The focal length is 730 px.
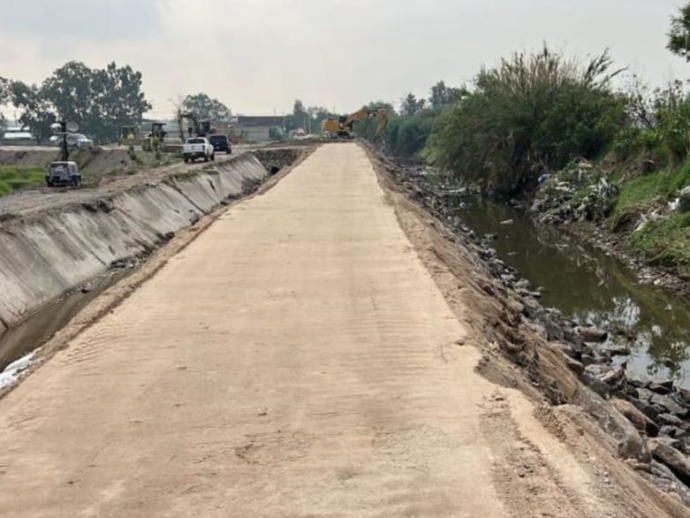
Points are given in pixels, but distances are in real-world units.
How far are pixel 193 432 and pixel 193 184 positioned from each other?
87.4 feet

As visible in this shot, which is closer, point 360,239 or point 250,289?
point 250,289

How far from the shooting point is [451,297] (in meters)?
9.87

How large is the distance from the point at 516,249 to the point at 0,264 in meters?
15.7

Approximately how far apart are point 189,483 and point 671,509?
3462 millimetres

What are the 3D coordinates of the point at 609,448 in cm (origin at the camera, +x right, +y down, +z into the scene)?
(222, 160, 604)

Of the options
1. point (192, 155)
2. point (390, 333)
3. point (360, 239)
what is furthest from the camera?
point (192, 155)

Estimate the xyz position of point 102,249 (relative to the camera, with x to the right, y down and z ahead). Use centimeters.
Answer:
(-660, -26, 2017)

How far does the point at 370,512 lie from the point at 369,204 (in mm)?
17287

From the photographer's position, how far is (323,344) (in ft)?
26.2

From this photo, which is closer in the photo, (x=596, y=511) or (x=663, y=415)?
(x=596, y=511)

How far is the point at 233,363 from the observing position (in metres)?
7.38

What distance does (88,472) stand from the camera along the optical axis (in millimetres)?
5249

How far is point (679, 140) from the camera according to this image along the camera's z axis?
83.0 ft

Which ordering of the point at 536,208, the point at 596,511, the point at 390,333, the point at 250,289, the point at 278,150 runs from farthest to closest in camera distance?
the point at 278,150 > the point at 536,208 > the point at 250,289 > the point at 390,333 > the point at 596,511

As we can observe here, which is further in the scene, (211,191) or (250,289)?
(211,191)

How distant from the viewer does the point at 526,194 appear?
37.7 m

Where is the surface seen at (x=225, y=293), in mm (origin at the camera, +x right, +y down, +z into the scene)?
(-1700, 484, 10488)

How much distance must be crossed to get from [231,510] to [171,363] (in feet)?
9.84

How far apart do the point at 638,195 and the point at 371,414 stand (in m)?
21.6

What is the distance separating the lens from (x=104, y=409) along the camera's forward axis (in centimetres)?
636

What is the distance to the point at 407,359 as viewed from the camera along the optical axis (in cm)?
741

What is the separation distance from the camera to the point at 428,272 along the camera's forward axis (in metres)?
11.5
